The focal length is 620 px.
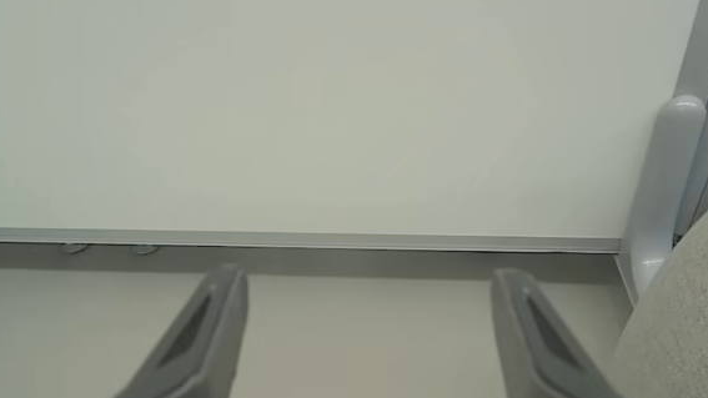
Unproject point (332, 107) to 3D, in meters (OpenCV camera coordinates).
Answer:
(-0.019, -0.082, 0.560)

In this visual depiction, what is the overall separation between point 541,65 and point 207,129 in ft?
1.00

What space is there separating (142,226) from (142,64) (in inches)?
7.45

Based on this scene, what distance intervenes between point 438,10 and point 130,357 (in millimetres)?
449

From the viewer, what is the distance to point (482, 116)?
0.55m

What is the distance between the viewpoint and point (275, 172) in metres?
0.60

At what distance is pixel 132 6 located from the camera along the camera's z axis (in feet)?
1.71

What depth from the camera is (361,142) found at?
57.8 centimetres

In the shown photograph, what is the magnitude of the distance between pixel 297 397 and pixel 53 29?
1.303 feet

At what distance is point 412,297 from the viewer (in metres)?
0.67

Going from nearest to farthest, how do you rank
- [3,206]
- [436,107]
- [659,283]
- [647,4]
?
1. [659,283]
2. [647,4]
3. [436,107]
4. [3,206]

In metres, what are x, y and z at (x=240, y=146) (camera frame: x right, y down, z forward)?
(-0.109, -0.050, 0.590)

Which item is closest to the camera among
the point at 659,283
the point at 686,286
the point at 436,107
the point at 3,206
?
the point at 686,286

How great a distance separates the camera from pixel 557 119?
21.59 inches

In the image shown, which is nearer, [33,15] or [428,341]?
[33,15]

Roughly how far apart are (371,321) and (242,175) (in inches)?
8.00

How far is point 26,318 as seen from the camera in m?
0.67

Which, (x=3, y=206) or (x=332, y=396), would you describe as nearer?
(x=332, y=396)

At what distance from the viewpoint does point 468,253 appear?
0.72 metres

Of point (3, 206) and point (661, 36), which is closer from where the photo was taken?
point (661, 36)

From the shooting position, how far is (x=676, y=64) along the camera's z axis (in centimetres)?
51.2

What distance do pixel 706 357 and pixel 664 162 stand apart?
0.33 m

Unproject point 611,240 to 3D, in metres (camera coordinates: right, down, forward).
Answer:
(0.258, 0.042, 0.617)
